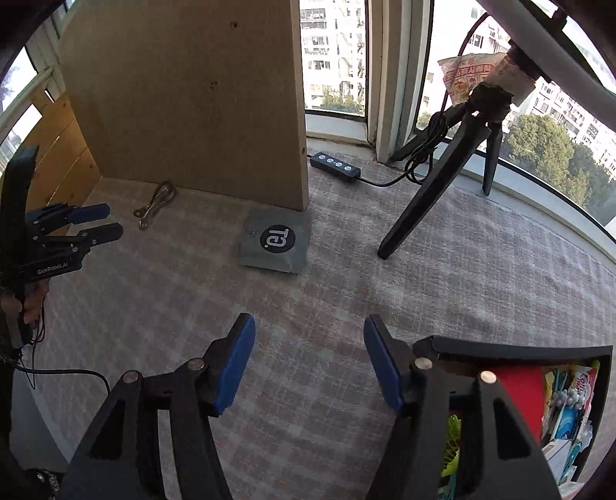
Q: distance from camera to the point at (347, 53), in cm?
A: It's roughly 21.3 cm from the lens.
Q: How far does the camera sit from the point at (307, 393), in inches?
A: It's 7.2 in away.
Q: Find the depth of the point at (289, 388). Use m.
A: The point at (289, 388) sits about 0.186 m away.
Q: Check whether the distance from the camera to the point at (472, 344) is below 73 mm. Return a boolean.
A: False
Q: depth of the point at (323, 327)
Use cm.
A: About 20.7 cm.
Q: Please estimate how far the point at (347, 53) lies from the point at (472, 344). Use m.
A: Roughly 0.338 m in a straight line.
